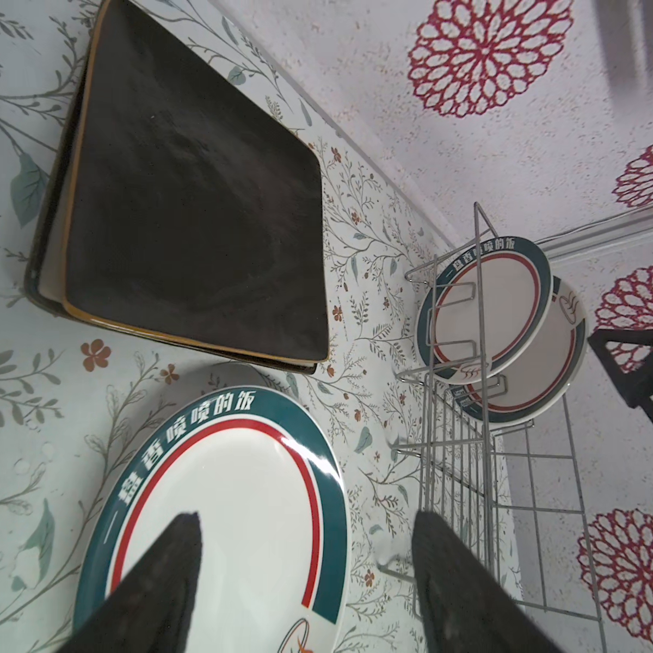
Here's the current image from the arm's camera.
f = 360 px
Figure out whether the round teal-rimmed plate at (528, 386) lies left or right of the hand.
right
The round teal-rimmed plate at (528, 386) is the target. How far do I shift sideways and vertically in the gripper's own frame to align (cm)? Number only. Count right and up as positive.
(27.9, -17.8)
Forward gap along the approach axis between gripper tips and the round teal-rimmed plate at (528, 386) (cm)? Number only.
30.4
